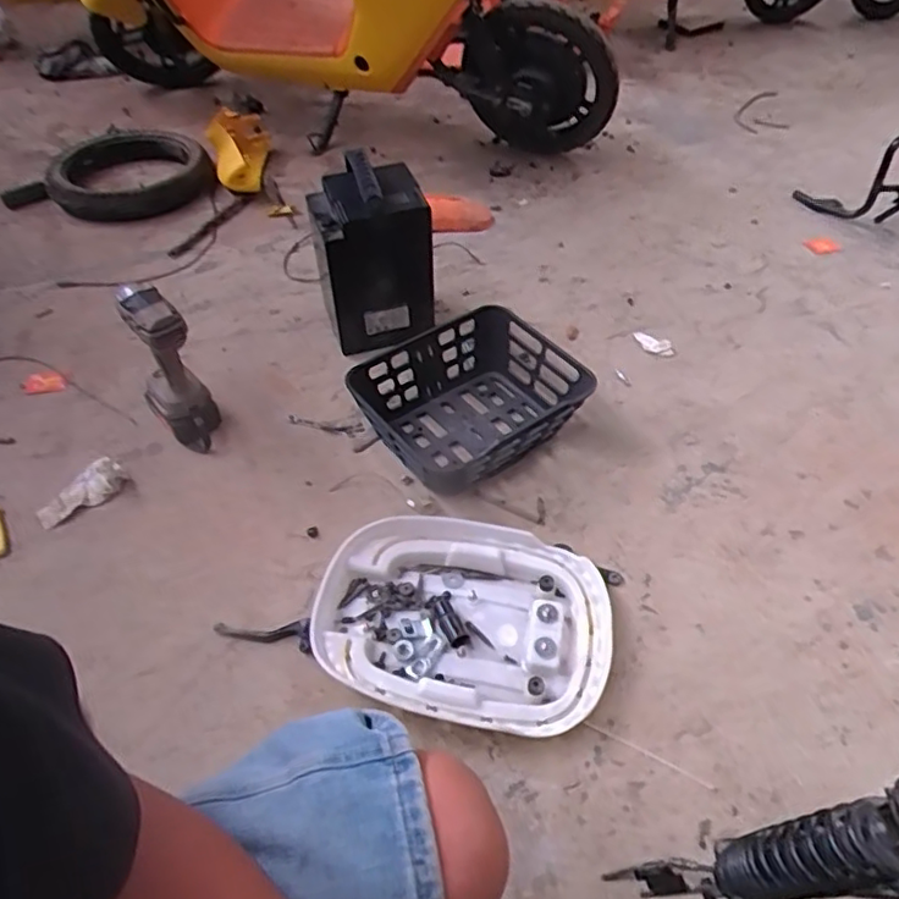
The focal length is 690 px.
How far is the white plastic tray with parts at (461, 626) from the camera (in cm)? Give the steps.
Opposite edges: (316, 592), (613, 651)
Actual span ≈ 37.9 cm
Span in pixels = √((613 − 316)² + (651 − 592)²) = 303 px
Distance from the camera = focal length × actual span ÷ span in pixels = 690 × 37.9 ÷ 303 = 86.3 cm
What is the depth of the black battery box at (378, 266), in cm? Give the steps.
Opposite edges: (356, 150), (393, 346)
Actual span ≈ 31.9 cm
Span in pixels = √((393 − 356)² + (346 − 150)²) = 199 px
Distance from the camera = focal length × actual span ÷ span in pixels = 690 × 31.9 ÷ 199 = 110.6 cm
